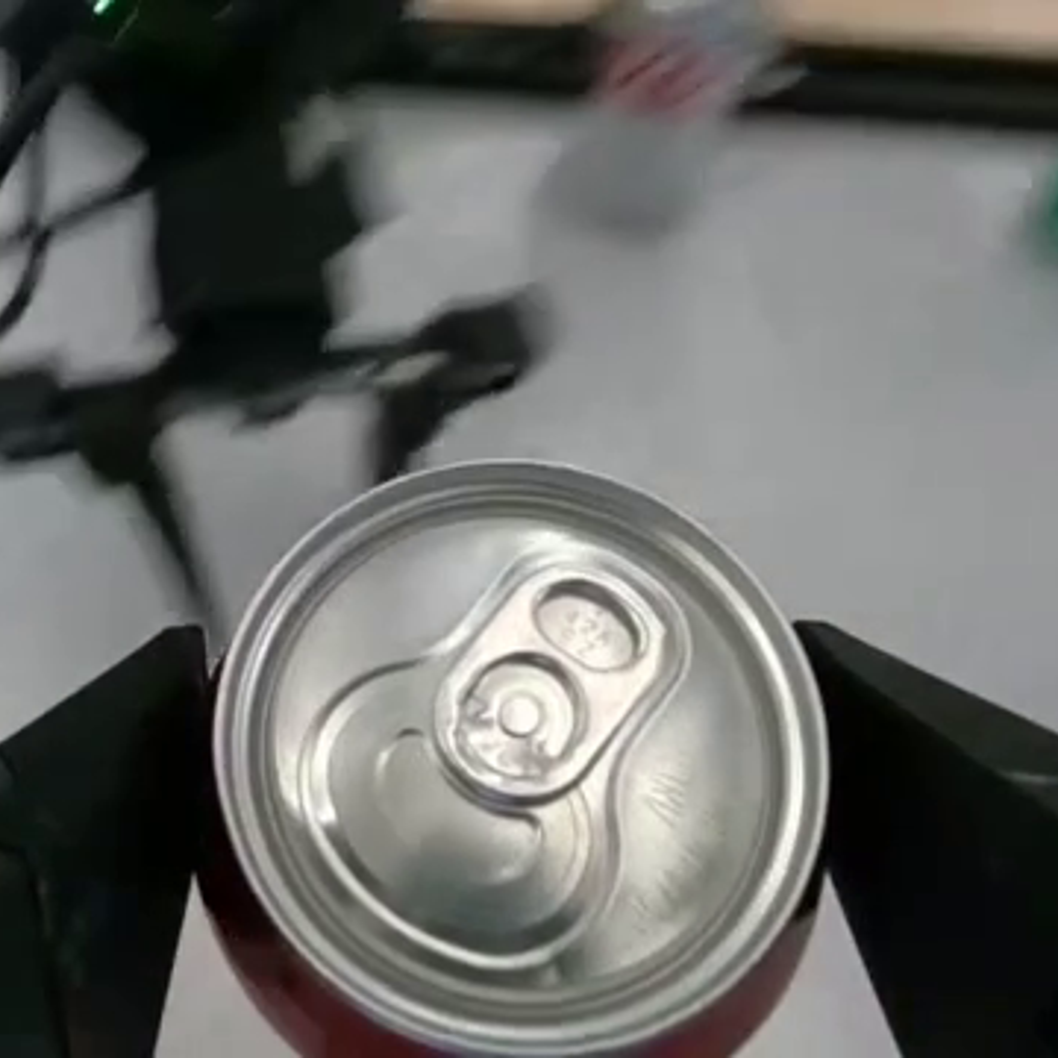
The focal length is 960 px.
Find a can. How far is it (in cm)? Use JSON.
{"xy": [509, 880], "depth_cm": 8.1}
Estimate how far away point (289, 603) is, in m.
0.092
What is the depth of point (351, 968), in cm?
7.7
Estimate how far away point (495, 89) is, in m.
0.570
